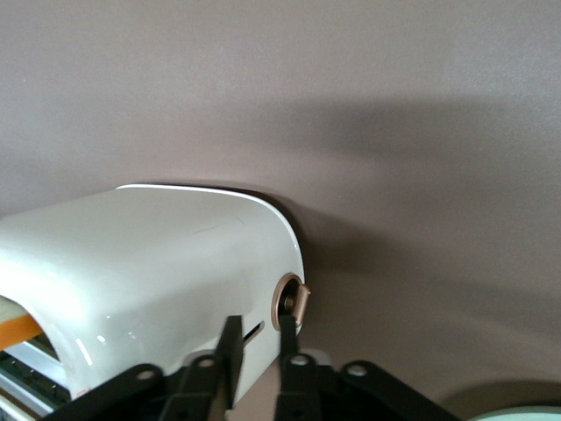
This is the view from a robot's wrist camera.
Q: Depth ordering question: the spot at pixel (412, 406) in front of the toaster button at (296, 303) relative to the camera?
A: yes
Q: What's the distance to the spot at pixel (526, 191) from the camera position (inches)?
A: 7.3 inches
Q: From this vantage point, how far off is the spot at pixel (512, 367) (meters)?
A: 0.211 meters
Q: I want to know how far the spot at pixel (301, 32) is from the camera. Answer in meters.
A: 0.224 meters
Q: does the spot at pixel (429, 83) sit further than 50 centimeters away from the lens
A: no
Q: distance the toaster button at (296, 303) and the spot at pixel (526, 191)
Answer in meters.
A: 0.152 meters
